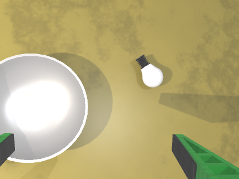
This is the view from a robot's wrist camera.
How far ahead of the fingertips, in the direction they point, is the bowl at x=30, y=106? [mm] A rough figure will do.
About 160 mm.
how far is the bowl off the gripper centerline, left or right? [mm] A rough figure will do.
My estimate is 96 mm left.
